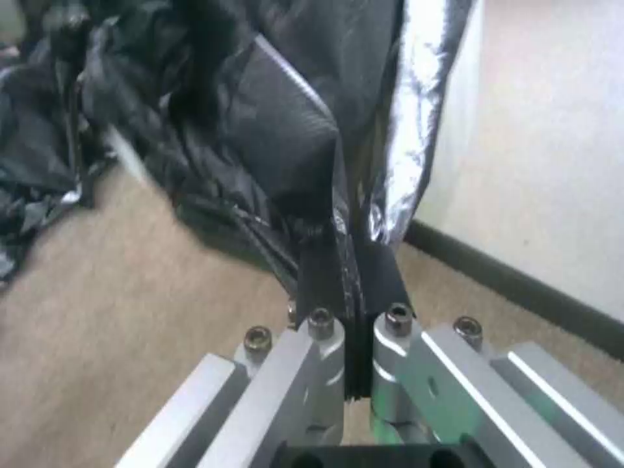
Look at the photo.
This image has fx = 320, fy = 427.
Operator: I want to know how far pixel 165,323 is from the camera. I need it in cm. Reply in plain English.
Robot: 62.8 cm from the camera.
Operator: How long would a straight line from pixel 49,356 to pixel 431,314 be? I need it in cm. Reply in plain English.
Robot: ~74.9 cm
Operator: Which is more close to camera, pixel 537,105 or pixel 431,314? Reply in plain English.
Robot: It's pixel 537,105.
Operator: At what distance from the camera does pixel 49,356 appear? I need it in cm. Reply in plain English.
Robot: Depth: 62.7 cm.
